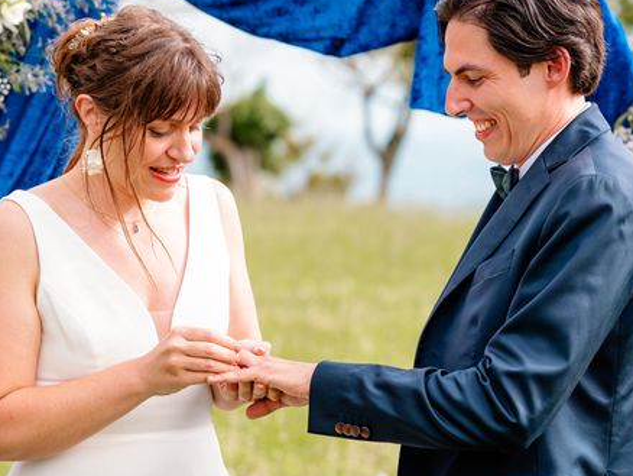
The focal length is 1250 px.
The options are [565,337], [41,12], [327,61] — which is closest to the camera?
[565,337]

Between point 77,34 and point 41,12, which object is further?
point 41,12

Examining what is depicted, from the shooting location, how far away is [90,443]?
2774 mm

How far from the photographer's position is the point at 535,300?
92.2 inches

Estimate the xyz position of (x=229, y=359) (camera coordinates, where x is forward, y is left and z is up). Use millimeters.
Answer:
(2687, 188, -261)

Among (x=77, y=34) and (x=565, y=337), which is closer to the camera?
(x=565, y=337)

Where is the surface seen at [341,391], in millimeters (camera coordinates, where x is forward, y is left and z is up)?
(2496, -50, -305)

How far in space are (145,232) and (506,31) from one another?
1.00 metres

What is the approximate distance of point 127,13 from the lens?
278 cm

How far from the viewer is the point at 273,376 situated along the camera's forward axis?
2649 mm

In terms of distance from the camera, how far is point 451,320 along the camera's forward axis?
2579 mm

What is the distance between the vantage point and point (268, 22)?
415 cm

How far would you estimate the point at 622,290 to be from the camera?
239 centimetres

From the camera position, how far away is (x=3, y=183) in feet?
13.2

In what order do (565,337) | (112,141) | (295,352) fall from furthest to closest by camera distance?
(295,352), (112,141), (565,337)

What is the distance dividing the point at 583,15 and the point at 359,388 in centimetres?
86

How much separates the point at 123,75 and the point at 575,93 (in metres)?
0.96

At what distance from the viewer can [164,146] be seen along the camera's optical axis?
8.95ft

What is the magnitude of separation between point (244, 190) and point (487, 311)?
17.3 meters

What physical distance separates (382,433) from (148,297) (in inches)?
27.3

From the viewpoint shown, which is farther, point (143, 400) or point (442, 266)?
point (442, 266)

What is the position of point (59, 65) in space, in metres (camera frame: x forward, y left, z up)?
(2.83, 0.59, 0.39)

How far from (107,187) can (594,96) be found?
1864mm
